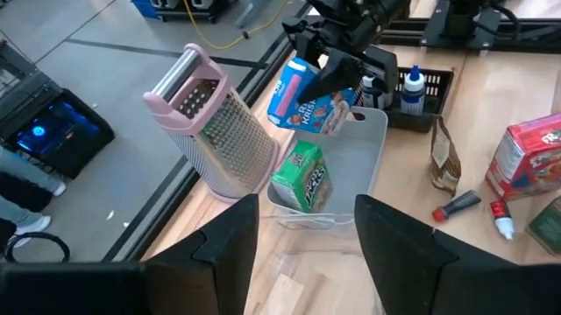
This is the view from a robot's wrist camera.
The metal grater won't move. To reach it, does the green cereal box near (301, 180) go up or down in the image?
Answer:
up
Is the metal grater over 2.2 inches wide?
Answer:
Yes.
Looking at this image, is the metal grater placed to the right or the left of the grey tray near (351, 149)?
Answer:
left
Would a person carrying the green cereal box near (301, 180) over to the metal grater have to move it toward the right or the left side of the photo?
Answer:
left
